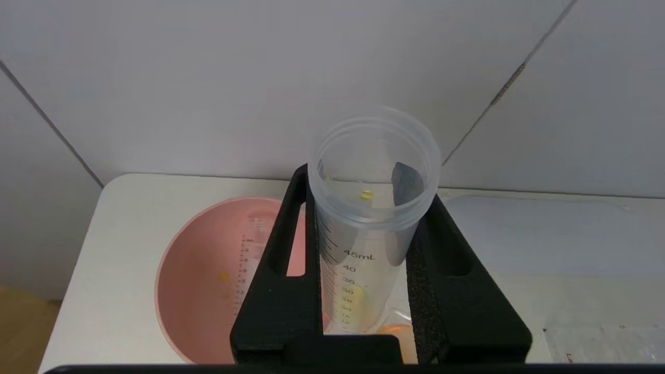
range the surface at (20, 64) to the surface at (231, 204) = 0.185 m
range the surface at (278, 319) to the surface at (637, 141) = 0.475 m
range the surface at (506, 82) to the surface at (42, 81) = 0.380 m
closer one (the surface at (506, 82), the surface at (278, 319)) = the surface at (278, 319)
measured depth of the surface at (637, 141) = 0.373 m
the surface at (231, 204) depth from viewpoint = 0.308 m
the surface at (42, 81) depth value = 0.259 m
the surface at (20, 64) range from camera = 0.243 m
